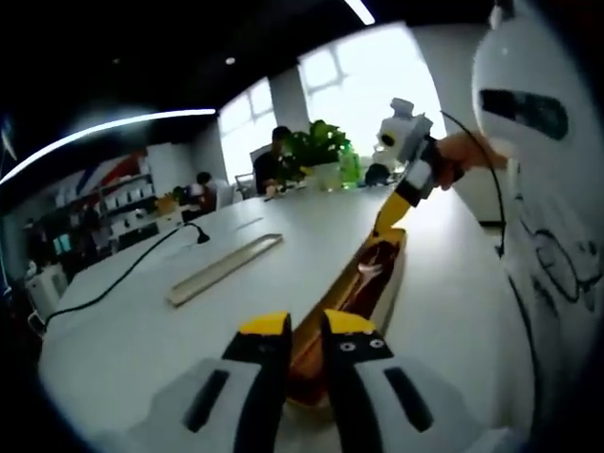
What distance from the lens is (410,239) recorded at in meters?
0.264

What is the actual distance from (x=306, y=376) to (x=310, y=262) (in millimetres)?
184

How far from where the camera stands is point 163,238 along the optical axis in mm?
398

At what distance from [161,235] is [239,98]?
12.189 feet

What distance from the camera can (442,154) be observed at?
209 millimetres

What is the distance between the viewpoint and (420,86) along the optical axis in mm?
1593

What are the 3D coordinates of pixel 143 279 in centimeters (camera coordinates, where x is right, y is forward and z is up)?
(-32.7, 30.6, -10.9)

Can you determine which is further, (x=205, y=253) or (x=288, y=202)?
(x=288, y=202)

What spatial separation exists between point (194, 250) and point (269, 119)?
10.786 feet

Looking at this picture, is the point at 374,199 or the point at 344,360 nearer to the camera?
the point at 344,360

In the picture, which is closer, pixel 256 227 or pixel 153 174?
pixel 256 227

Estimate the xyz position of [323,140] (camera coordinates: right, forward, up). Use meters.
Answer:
(0.104, 0.921, 0.422)

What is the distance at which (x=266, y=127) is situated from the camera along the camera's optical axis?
10.481 ft

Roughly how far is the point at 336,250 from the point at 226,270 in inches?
6.88

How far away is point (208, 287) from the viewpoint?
0.819 feet

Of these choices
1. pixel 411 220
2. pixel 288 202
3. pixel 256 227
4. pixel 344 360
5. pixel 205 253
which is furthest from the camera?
pixel 288 202

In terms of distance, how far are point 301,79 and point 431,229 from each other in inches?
123.10

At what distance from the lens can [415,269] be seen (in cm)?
19.2

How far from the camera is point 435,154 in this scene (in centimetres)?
19.7

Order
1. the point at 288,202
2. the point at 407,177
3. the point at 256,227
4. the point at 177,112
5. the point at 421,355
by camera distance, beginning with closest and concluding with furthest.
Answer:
1. the point at 421,355
2. the point at 407,177
3. the point at 256,227
4. the point at 288,202
5. the point at 177,112

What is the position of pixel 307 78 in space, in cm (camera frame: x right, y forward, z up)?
(6.2, 241.1, 221.9)

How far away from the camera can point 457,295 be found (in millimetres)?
130

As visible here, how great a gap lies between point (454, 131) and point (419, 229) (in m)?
2.241
